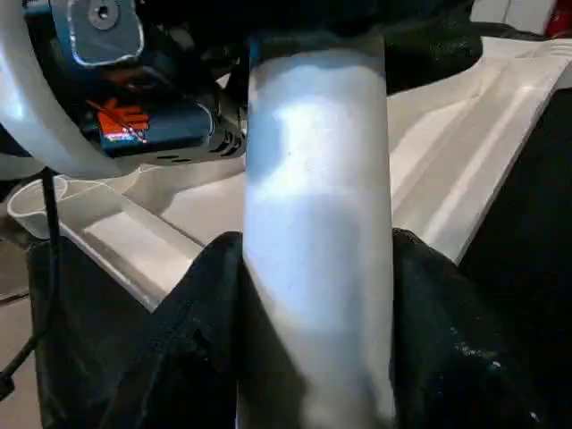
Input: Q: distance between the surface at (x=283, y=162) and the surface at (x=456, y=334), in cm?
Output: 5.1 centimeters
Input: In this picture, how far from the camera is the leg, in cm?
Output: 8.1 centimeters
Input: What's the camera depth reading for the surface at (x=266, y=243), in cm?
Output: 8.4 centimeters
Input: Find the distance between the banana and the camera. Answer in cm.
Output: This image doesn't seem to have a banana in it.
